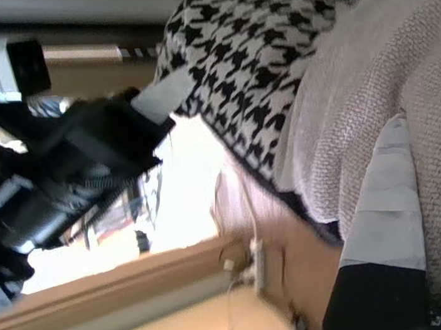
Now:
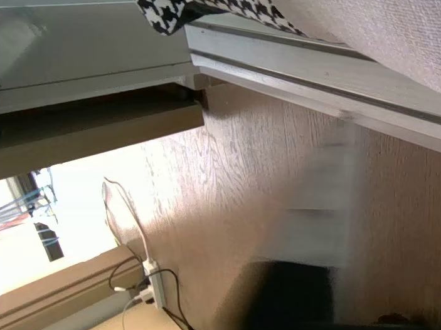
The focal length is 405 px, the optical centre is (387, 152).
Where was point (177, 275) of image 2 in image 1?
[284, 254]
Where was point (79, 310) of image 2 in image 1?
[191, 282]
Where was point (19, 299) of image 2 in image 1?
[145, 265]
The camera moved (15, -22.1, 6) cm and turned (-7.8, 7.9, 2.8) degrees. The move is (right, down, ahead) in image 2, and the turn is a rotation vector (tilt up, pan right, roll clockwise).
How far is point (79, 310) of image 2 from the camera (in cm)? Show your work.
Match in image 1: (191, 282)
Lens distortion: small
Without the rotation = (191, 282) rotated by (7.8, -7.9, -2.8) degrees = (131, 242)
Disparity in y = 242 − 310 = -68 px
Pixels from centre = 242 − 152 = 90 px
Depth = (focal length × move down − pixels from centre × move ahead) / disparity = (405 × (-22.1) − 90 × 6) / (-68) = (-8950.5 − 540) / (-68) = -9490.5 / (-68) = 139.6 cm
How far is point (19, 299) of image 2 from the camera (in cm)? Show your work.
Match in image 1: (145, 265)
Lens distortion: too large to triangulate
Depth by eye ≈ 134.7 cm
